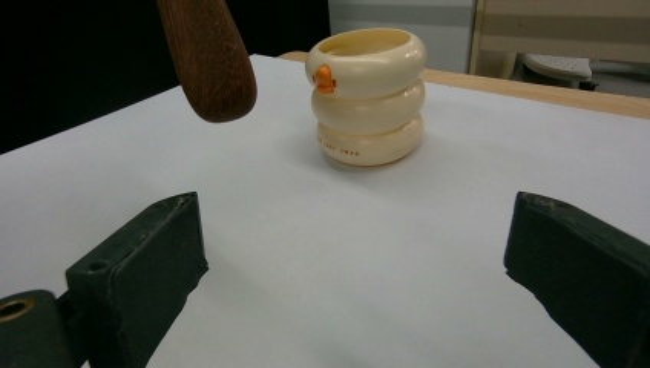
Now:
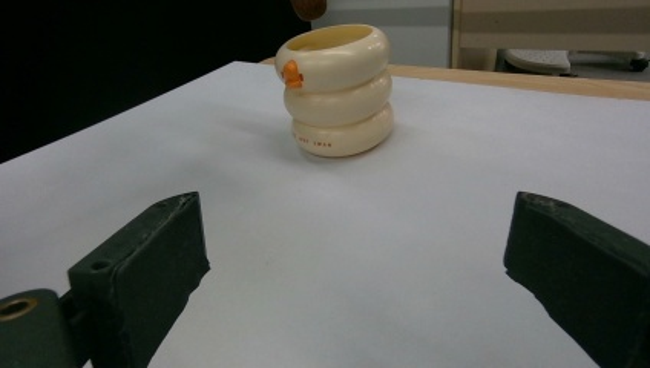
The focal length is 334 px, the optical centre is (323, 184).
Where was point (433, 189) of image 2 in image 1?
[464, 208]
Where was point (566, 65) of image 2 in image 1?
[587, 73]
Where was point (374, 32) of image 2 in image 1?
[411, 40]
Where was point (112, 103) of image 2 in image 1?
[127, 90]
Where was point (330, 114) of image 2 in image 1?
[360, 122]
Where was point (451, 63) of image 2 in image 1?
[469, 66]
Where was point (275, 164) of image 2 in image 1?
[297, 169]
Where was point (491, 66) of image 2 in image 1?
[509, 71]
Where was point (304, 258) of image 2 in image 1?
[330, 275]
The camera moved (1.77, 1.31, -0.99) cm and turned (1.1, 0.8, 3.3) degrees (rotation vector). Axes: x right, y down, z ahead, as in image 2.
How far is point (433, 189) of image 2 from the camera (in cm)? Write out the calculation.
Same point in image 1: (464, 208)
Lens distortion: small
With the camera's turn undone = (464, 208) rotated by (-1.1, -0.8, -3.3) degrees = (460, 206)
Shift in x = 460 − 433 = 27 px
Pixels from centre = 460 − 323 = 137 px
Depth = (focal length × move right − pixels from centre × move ahead) / shift = (334 × 1.77 − 137 × (-0.99)) / 27 = (591.18 − (-135.63)) / 27 = 726.81 / 27 = 26.9 cm
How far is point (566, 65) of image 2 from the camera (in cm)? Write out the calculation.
Same point in image 1: (587, 73)
Lens distortion: small
With the camera's turn undone = (587, 73) rotated by (-1.1, -0.8, -3.3) degrees = (571, 67)
Shift in x = 571 − 566 = 5 px, too small to triangulate
Depth ≈ 155.8 cm
